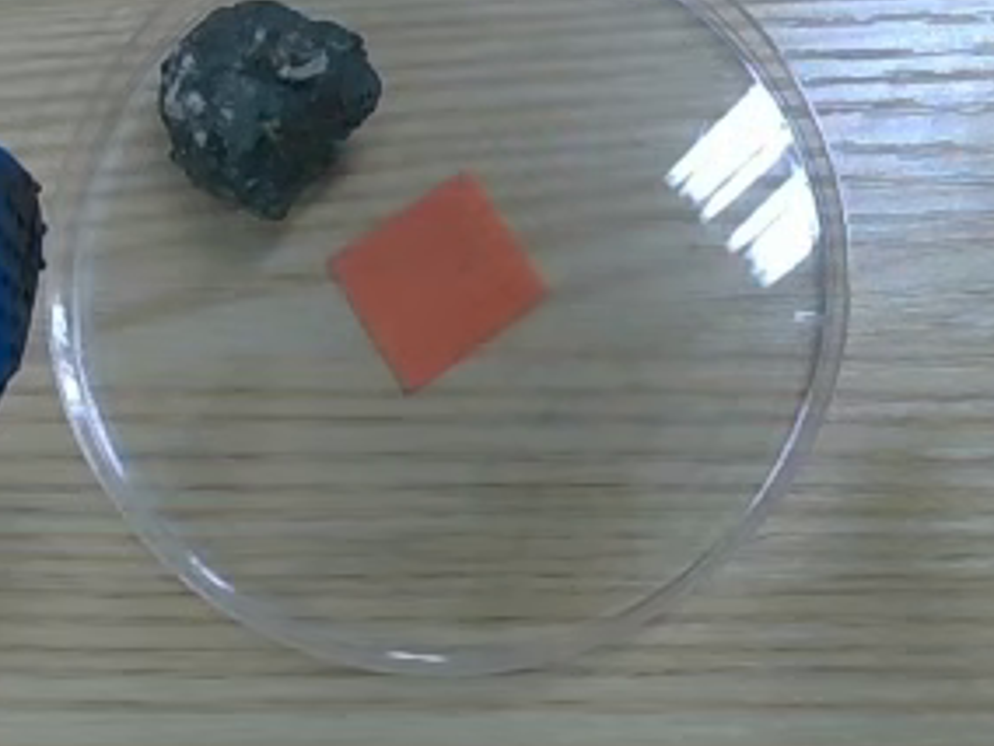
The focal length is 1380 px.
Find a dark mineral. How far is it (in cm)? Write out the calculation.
Location: (267, 103)
Opposite edges: (196, 186), (316, 18)
Apparent size = sqrt((316 - 196)^2 + (186 - 18)^2) = 206 px
True size: about 2.4 cm
Distance from the camera = focal length * true size / apparent size = 1380 * 2.4 / 206 = 16.1 cm
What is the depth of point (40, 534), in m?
0.162
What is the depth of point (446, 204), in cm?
17.1
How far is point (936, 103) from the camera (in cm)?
17.2
